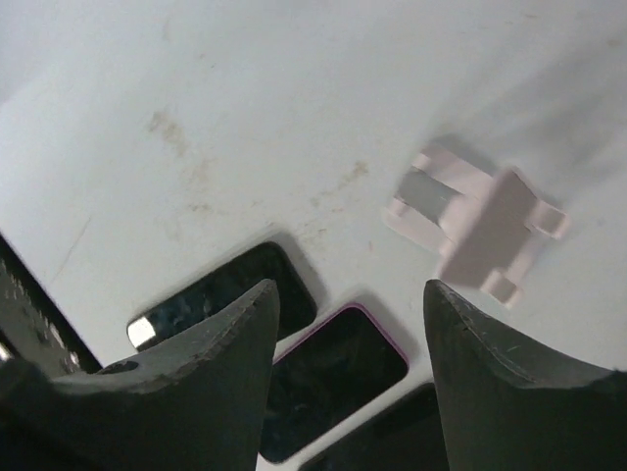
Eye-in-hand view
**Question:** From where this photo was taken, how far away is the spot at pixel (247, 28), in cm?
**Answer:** The depth is 30.0 cm.

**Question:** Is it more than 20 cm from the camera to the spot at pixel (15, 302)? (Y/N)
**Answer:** Y

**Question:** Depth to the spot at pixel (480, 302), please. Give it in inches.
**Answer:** I'd estimate 12.0 in.

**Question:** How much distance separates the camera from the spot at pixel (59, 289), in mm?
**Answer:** I'd say 359 mm.

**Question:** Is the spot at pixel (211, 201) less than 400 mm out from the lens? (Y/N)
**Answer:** Y

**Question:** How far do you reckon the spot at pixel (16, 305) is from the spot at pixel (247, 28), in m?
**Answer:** That's roughly 0.290 m.

